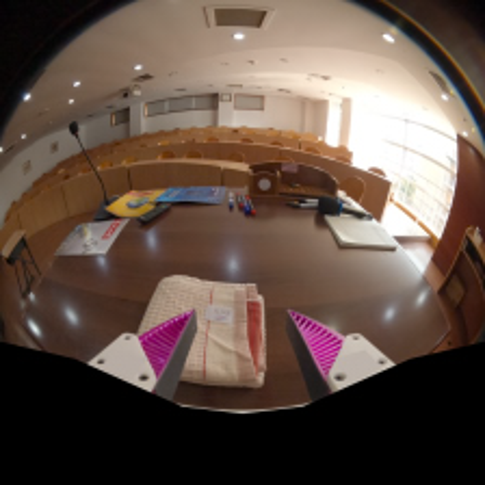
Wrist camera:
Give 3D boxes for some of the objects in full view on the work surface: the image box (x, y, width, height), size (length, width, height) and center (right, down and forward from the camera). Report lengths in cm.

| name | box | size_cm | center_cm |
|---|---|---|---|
| folded beige towel | [139, 275, 127, 113] | [19.3, 18.4, 4.5] | [-5.9, 13.4, 27.1] |

